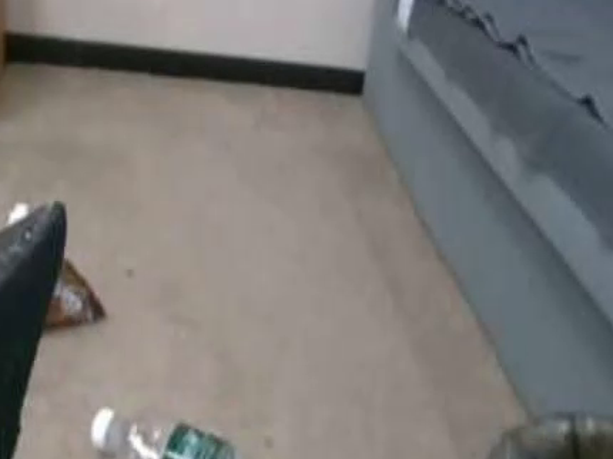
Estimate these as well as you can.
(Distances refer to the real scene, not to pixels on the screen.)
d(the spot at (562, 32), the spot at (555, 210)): 31.4 cm
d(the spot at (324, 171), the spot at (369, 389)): 50.7 cm
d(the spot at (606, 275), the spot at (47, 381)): 59.2 cm
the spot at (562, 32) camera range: 101.3 cm
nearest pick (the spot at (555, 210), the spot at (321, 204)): the spot at (555, 210)
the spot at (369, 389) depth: 86.2 cm
